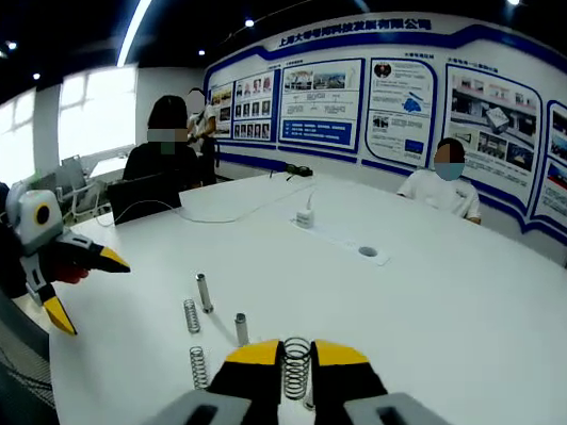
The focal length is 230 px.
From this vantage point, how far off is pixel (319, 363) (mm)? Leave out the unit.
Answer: 75
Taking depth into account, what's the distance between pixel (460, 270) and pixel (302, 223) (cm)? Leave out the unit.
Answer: 39.4
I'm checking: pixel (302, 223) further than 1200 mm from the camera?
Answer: no
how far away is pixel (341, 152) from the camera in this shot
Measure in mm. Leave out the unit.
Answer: 2387
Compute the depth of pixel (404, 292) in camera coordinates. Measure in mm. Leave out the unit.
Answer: 317
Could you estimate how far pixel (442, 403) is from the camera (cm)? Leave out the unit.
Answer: 12.6
